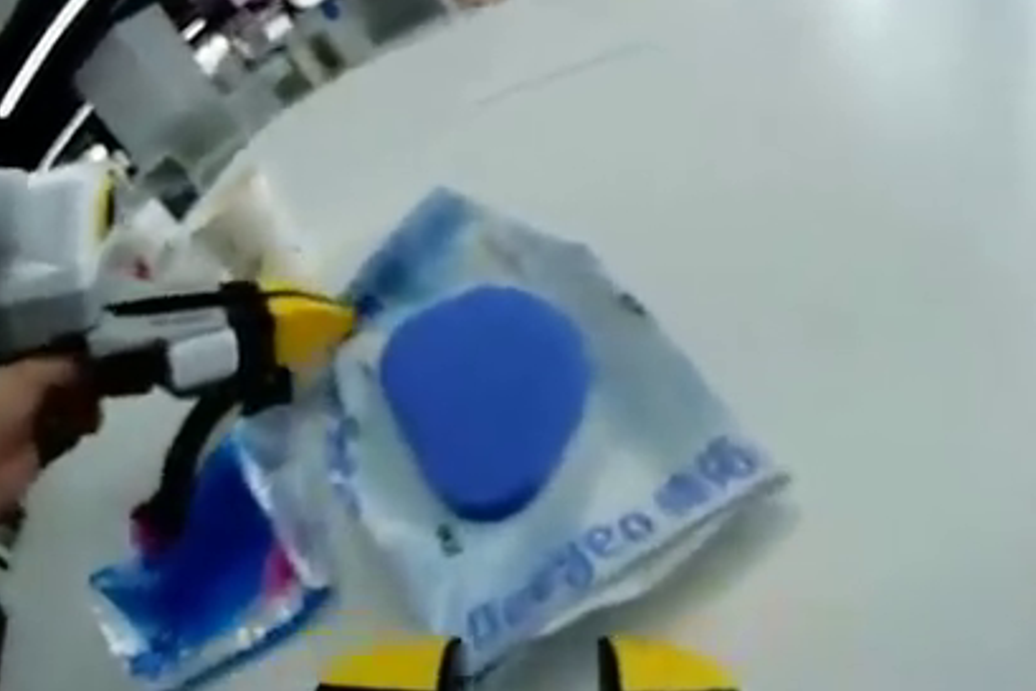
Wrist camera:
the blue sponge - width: 2.8 inches.
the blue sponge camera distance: 7.6 inches.
